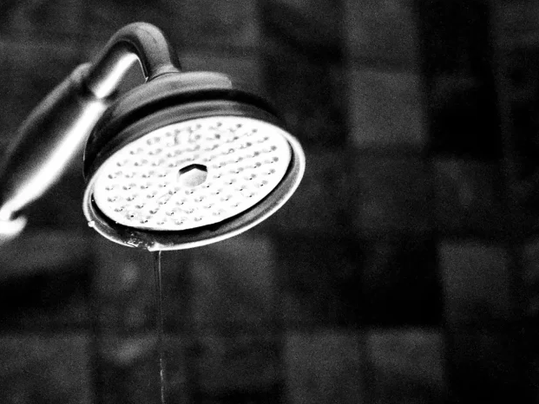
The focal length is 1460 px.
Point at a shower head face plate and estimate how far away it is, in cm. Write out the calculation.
Location: (193, 173)
Edge pixels: (95, 198), (290, 148)
Size in pixels = sqrt((290 - 95)**2 + (198 - 148)**2) = 201 px
Physical size ~ 7.2 cm
Depth = focal length * physical size / size in pixels = 1460 * 7.2 / 201 = 52.3 cm
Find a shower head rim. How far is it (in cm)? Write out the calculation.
Location: (207, 230)
Edge pixels: (88, 222), (305, 157)
Size in pixels = sqrt((305 - 88)**2 + (222 - 157)**2) = 227 px
Physical size ~ 8.3 cm
Depth = focal length * physical size / size in pixels = 1460 * 8.3 / 227 = 53.4 cm
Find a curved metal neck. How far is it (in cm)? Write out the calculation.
Location: (129, 54)
Edge pixels: (84, 81), (167, 41)
Size in pixels = sqrt((167 - 84)**2 + (81 - 41)**2) = 92 px
Physical size ~ 3.4 cm
Depth = focal length * physical size / size in pixels = 1460 * 3.4 / 92 = 54.0 cm
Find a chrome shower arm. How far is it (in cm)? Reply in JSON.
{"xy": [69, 122], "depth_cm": 56.6}
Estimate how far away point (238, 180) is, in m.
0.527
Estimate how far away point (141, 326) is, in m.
0.829
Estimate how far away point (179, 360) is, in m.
0.834
